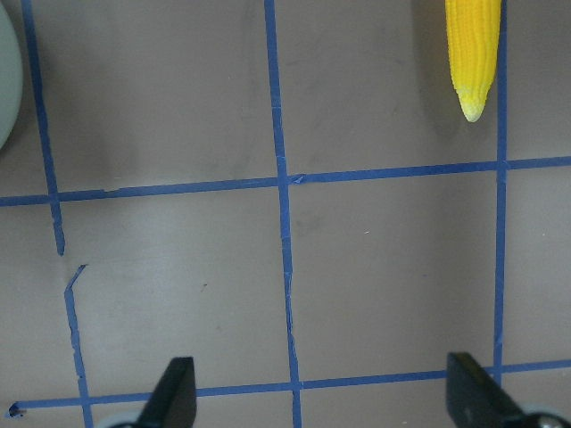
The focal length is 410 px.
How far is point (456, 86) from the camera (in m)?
0.410
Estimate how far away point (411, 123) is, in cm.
43.8
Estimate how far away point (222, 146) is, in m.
0.436
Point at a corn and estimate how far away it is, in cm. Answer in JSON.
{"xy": [473, 20], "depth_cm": 38.3}
